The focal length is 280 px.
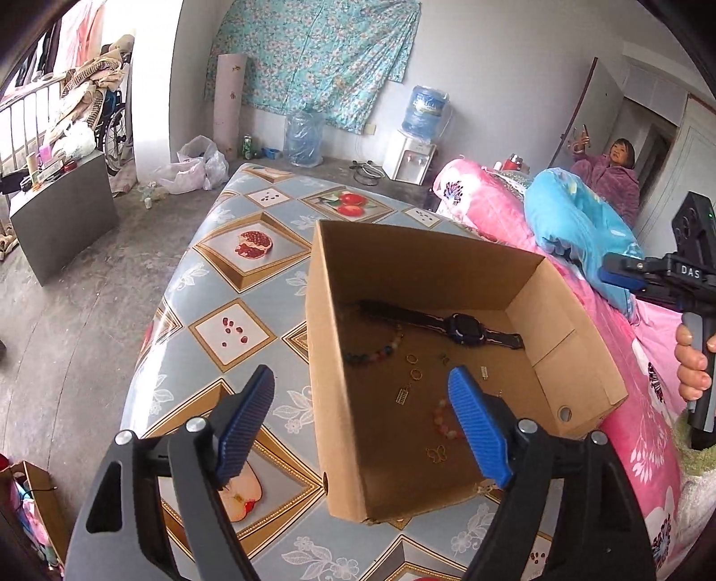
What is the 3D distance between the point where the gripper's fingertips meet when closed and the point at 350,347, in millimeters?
143

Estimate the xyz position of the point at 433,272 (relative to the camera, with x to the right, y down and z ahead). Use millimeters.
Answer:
(82, -31, 292)

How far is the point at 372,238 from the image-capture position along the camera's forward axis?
24.6 cm

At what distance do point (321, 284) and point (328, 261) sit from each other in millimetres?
66

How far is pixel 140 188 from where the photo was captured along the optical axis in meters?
1.171

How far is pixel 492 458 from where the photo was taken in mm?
65

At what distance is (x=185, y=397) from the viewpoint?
0.194m

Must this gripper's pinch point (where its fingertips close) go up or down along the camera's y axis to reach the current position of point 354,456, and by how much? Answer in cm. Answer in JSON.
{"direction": "down", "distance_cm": 3.3}

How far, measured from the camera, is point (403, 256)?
0.882ft

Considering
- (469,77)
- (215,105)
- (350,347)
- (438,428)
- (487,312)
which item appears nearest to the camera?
(438,428)

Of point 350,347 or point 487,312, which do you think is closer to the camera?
point 350,347

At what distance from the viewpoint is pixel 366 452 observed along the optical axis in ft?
0.674

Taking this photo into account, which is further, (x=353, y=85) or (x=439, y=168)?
(x=439, y=168)

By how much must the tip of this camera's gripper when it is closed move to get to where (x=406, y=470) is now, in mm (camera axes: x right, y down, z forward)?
(41, 110, 71)

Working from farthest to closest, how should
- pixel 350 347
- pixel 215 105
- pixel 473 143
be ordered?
pixel 473 143 → pixel 215 105 → pixel 350 347

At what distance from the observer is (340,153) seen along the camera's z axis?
1.892 meters

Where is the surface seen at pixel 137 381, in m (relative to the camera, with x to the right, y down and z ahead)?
(-0.214, 0.077, 0.193)

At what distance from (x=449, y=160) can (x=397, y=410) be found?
2.188 metres

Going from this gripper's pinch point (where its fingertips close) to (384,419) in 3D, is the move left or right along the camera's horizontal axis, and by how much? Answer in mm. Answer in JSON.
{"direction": "right", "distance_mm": 23}

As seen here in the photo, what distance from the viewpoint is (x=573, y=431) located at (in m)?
0.226

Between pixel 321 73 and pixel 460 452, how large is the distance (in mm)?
2057

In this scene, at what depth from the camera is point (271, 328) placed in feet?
0.884

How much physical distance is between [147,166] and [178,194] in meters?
0.359

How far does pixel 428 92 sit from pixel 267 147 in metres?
1.211

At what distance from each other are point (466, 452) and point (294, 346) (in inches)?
7.85

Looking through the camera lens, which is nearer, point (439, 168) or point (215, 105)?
point (215, 105)

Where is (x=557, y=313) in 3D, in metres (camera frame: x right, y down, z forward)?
(0.251, 0.015, 0.281)
